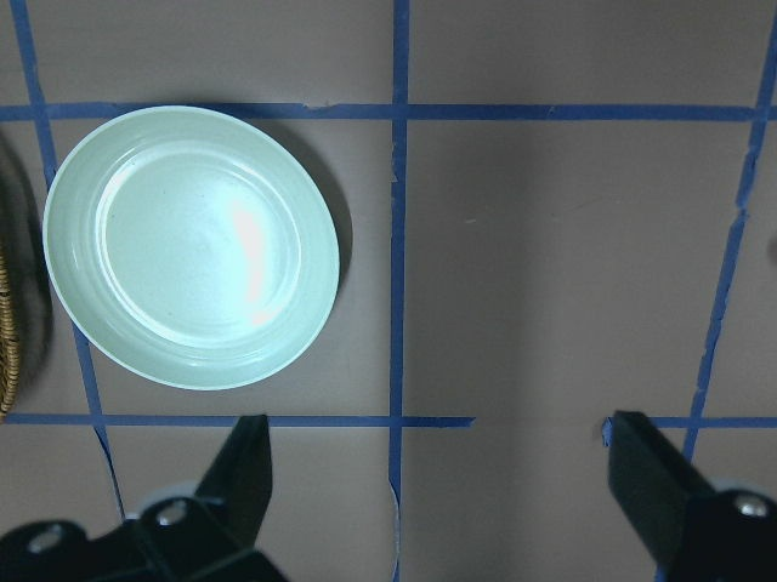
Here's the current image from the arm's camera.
left or right from the jaws to the plate at (190, 241) = Left.
wrist cam up-down from the gripper's centerline to the plate at (190, 241) = 2.2 centimetres up.
TCP advance needed to reach the plate at (190, 241) = 24.3 centimetres.
